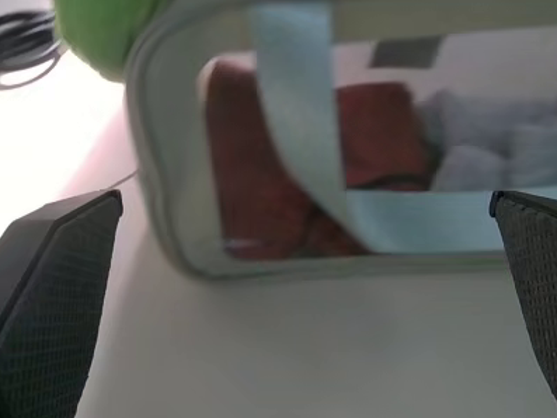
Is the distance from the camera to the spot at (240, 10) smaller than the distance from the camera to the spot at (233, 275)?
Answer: Yes.
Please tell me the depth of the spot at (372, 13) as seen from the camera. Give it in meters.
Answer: 0.155 m.
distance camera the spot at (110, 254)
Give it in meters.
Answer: 0.097 m.
